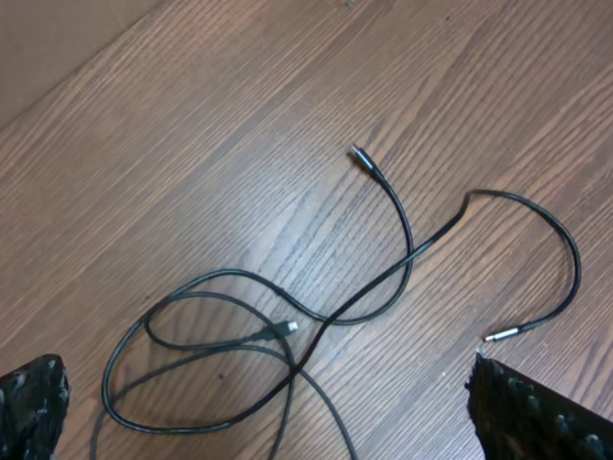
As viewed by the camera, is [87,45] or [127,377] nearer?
[127,377]

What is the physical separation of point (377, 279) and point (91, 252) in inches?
10.49

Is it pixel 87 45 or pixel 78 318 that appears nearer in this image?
pixel 78 318

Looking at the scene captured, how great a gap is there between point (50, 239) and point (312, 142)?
26.6 cm

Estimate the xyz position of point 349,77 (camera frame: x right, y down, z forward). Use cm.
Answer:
(4.3, -15.7, 43.1)

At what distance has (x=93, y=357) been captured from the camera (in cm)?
35.3

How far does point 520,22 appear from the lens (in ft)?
1.51

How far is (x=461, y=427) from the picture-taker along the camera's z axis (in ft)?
1.21

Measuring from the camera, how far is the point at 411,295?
39.0 centimetres

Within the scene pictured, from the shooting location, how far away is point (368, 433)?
36.2 centimetres

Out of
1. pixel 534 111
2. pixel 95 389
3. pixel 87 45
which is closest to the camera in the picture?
pixel 95 389

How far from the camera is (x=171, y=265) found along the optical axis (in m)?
0.38

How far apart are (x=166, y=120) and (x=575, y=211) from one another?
0.41m

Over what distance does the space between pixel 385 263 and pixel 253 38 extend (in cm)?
26.7

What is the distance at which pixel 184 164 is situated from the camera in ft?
1.30

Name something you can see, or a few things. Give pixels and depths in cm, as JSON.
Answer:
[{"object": "metal-tipped plug", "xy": [360, 153], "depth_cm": 40.8}]

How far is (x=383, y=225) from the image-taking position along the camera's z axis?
40.1 cm

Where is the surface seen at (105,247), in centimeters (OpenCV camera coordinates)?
(-18.8, 1.6, 37.3)
